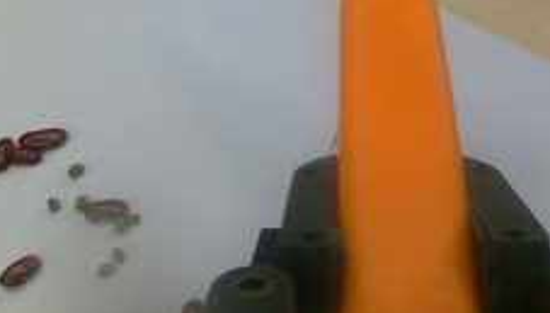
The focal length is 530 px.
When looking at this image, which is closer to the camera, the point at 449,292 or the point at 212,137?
the point at 449,292

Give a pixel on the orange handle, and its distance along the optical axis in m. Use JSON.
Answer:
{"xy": [403, 243], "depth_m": 0.078}

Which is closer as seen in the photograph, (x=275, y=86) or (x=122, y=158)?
(x=122, y=158)

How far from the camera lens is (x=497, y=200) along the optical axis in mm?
83

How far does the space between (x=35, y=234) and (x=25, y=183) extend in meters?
0.024

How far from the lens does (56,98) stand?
233 mm

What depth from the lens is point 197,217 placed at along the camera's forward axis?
194 millimetres

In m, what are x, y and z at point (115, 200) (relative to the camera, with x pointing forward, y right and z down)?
(0.197, -0.056, 0.016)

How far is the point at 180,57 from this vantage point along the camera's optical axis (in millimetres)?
246

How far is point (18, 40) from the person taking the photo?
0.842ft

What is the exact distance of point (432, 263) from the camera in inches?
2.99

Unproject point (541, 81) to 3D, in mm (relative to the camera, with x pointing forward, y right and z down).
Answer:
(230, 123, -35)

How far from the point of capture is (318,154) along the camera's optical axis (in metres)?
0.209

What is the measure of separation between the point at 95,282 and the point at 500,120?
0.556ft

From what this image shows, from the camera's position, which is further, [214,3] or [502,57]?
[214,3]

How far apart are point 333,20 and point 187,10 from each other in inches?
2.81

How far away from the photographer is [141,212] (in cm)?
19.6

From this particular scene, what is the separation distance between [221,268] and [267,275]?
110mm
